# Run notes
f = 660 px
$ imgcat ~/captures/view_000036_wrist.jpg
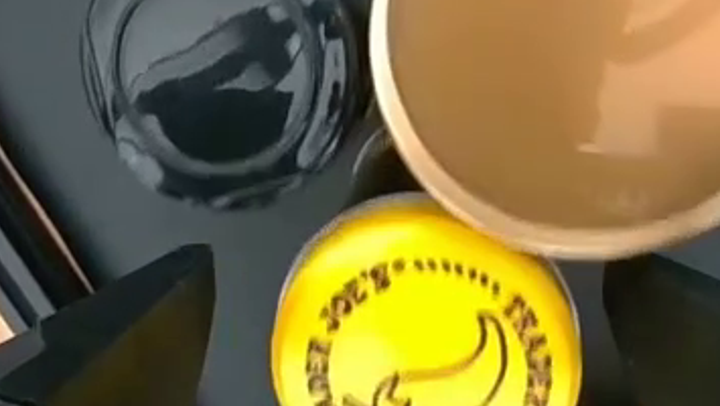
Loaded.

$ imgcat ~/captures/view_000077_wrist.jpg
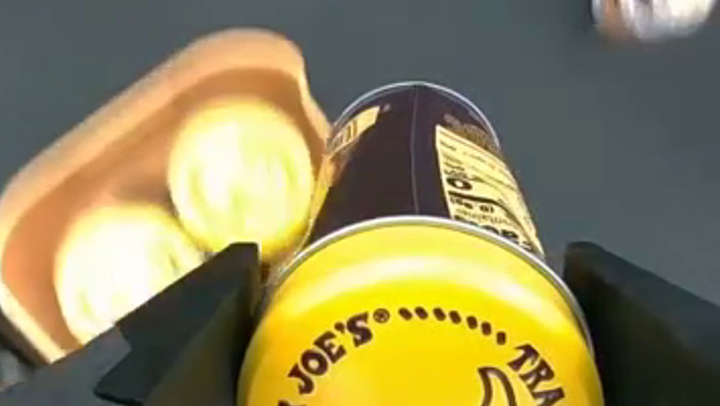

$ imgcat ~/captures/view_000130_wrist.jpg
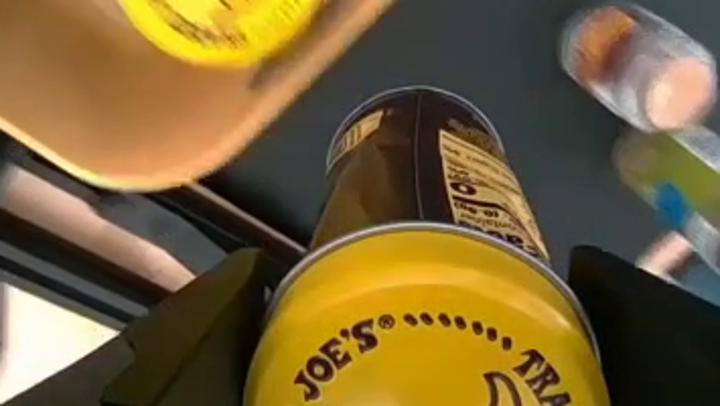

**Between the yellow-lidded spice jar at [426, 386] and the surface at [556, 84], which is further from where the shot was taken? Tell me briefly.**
The surface at [556, 84].

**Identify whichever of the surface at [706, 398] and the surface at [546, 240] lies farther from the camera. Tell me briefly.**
The more distant is the surface at [546, 240].

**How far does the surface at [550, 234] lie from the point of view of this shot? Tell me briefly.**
I'd say 35.5 cm.

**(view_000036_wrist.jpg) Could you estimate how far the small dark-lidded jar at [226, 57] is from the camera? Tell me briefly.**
Around 9.4 cm.

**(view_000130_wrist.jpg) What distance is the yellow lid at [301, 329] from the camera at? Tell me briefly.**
The camera is 8.0 cm from the yellow lid at [301, 329].

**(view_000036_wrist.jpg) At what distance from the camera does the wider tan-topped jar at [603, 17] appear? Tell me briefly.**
The depth is 7.9 cm.

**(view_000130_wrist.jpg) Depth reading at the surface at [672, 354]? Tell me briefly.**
The camera is 7.1 cm from the surface at [672, 354].

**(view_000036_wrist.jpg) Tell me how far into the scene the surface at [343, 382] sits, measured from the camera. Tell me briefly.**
Roughly 10.3 cm.

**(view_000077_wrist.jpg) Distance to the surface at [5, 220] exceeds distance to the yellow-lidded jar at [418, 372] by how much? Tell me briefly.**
Looks like 14.7 cm.

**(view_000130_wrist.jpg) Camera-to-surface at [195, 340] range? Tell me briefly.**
Roughly 7.3 cm.

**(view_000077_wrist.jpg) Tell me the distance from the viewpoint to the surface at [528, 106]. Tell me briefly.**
It's 36.2 cm away.

